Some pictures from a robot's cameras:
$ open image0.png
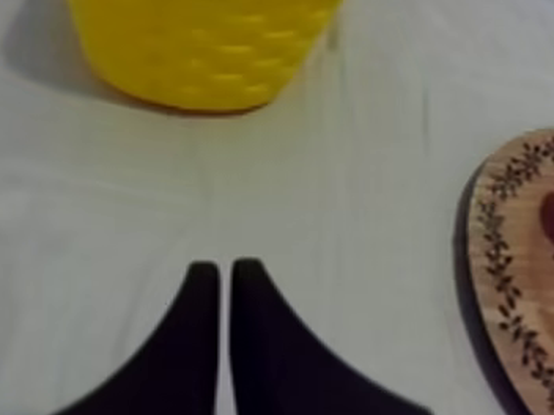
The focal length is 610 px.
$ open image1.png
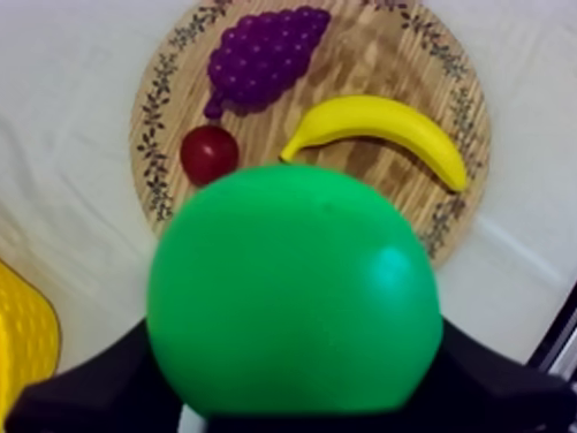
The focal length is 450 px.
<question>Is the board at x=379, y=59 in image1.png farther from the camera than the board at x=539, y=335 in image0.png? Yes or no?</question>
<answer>yes</answer>
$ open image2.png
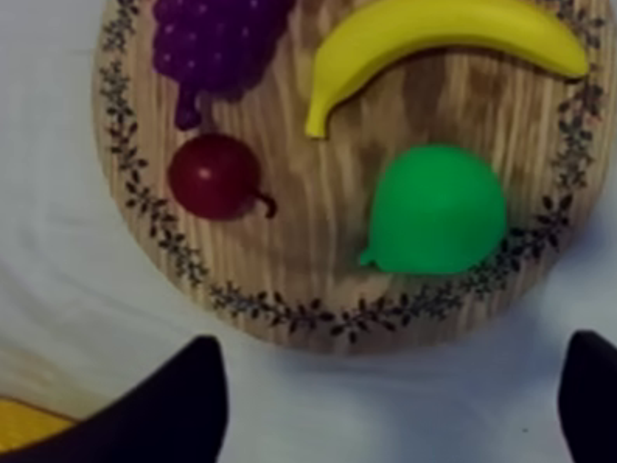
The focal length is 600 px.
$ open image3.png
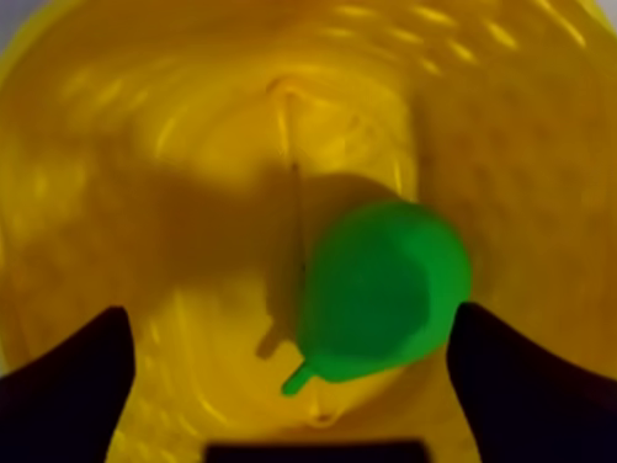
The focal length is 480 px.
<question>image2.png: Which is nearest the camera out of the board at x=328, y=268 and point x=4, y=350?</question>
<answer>the board at x=328, y=268</answer>
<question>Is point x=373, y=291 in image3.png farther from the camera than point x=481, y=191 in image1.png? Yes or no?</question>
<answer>no</answer>
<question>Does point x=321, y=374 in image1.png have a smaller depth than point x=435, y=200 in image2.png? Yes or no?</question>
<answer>yes</answer>
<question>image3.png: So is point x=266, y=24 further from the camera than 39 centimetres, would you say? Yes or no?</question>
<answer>no</answer>
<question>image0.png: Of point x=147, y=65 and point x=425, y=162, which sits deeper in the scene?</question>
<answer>point x=425, y=162</answer>
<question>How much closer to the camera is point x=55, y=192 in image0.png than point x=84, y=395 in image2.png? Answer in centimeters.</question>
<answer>11.4 centimetres</answer>
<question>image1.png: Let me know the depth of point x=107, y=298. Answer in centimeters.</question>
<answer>42.5 centimetres</answer>
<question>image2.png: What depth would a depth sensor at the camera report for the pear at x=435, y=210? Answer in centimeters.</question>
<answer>30.3 centimetres</answer>
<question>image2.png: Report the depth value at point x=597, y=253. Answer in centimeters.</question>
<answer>32.7 centimetres</answer>
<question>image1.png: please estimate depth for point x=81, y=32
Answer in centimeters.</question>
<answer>42.8 centimetres</answer>
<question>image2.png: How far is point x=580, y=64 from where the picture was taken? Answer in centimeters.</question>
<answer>28.7 centimetres</answer>
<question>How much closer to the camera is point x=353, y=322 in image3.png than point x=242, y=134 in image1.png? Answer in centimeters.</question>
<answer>22.7 centimetres</answer>
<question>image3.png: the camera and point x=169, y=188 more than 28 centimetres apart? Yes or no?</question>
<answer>no</answer>
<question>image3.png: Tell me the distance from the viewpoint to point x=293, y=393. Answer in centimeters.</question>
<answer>22.5 centimetres</answer>
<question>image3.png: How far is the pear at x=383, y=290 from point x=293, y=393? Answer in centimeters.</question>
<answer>7.9 centimetres</answer>
